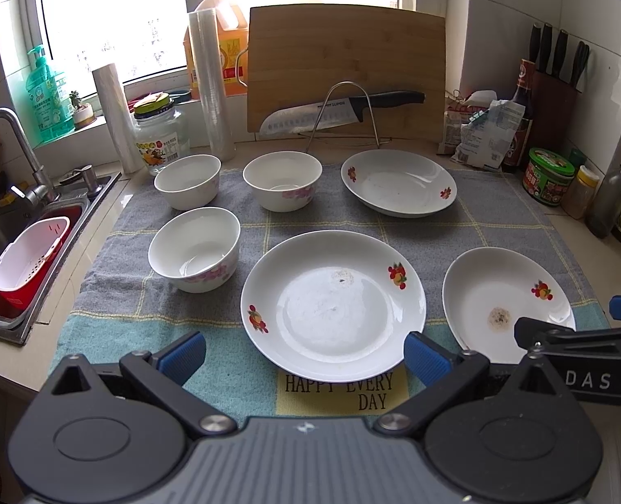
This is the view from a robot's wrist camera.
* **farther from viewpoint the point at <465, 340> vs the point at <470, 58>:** The point at <470, 58>.
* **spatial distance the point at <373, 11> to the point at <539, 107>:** 369 millimeters.
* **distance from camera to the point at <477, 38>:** 434 millimeters.
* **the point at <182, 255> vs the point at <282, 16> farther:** The point at <282, 16>.
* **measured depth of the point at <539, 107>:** 430 millimeters.
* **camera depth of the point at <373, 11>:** 403 millimeters.
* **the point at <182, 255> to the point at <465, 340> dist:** 337 millimeters.
